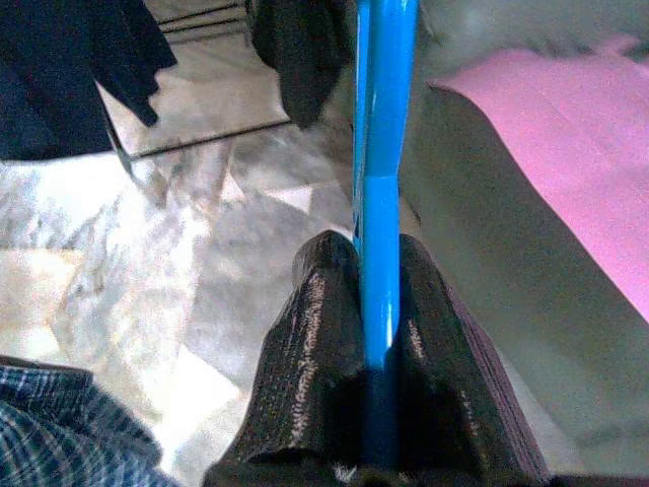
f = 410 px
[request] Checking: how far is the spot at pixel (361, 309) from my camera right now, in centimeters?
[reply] Roughly 6.6 centimeters
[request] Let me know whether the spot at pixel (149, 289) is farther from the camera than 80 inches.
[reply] Nope
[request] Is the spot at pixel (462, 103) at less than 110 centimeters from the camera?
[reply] Yep
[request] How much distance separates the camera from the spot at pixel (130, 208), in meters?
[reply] Roughly 1.060 meters
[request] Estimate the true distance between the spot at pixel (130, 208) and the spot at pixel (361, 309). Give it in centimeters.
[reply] Roughly 111.9 centimeters
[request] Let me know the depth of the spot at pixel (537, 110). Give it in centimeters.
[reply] Roughly 58.0 centimeters
